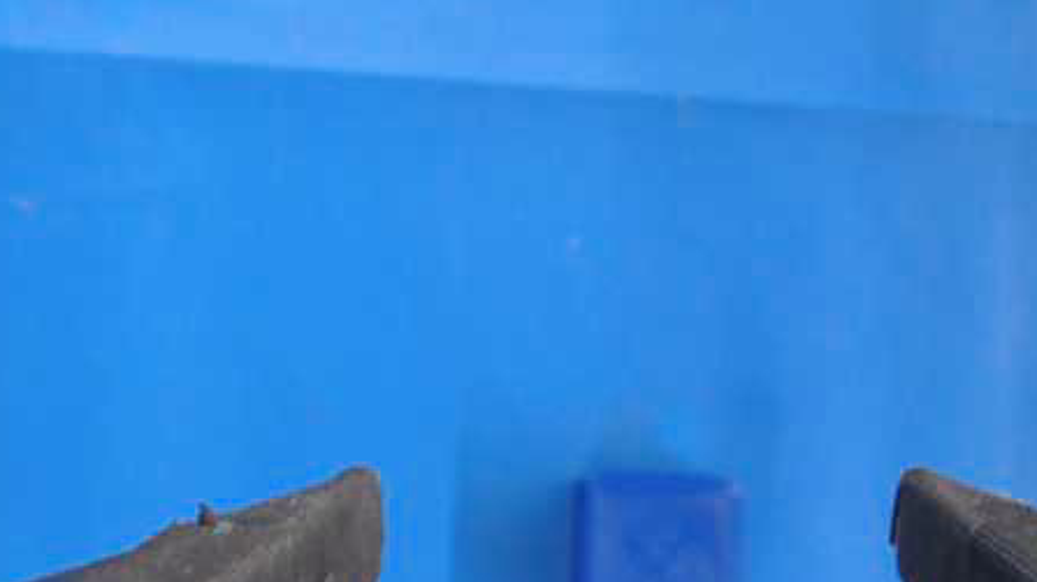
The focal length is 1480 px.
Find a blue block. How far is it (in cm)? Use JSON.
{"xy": [655, 559], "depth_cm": 32.7}
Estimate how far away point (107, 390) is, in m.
0.359
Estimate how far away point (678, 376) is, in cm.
36.9
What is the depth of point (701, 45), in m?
0.370
